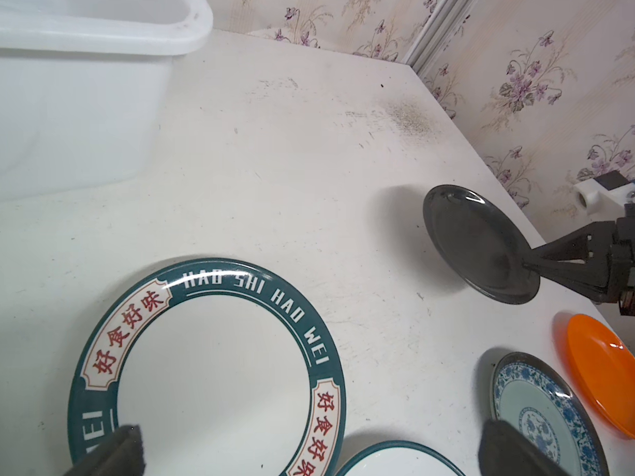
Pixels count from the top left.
> How far must the end effector move forward until its tips are level with the plastic bin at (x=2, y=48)?
1: 25 centimeters
2: 55 centimeters
3: 12 centimeters
3
> Which way is the plastic bin, left or right of the gripper jaws?
1: right
2: left
2
> Estimate the left/right move needed to align the gripper with the lettered plate at (x=209, y=362).
1: 8 centimeters to the right
2: 8 centimeters to the left
2
> Range to the lettered plate at (x=209, y=362)?
1: 25 centimeters
2: 17 centimeters
3: 9 centimeters
4: 12 centimeters
1
